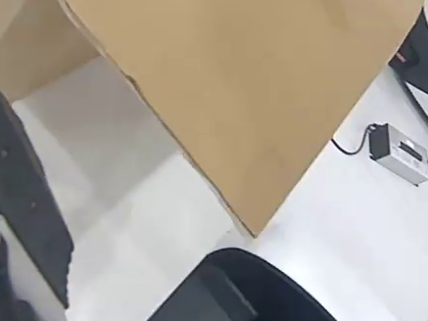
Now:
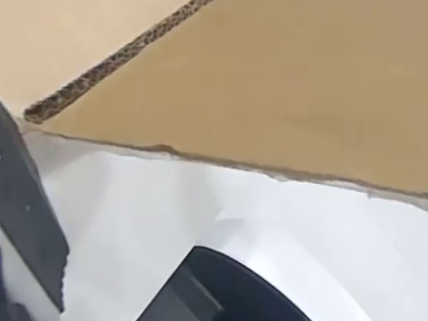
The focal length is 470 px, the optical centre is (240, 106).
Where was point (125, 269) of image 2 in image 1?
[159, 248]
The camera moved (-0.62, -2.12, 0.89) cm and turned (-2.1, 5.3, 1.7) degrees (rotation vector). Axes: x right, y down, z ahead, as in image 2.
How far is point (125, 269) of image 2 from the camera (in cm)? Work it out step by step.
Match in image 1: (159, 248)
Lens distortion: small
Without the rotation = (159, 248) rotated by (2.1, -5.3, -1.7) degrees = (119, 235)
Disparity in y = 235 - 269 = -34 px
Pixels from centre = 235 - 106 = 129 px
Depth = (focal length * move down - pixels from centre * move ahead) / disparity = (470 * (-2.12) - 129 * 0.89) / (-34) = (-996.4 - 114.81) / (-34) = -1111.21 / (-34) = 32.7 cm
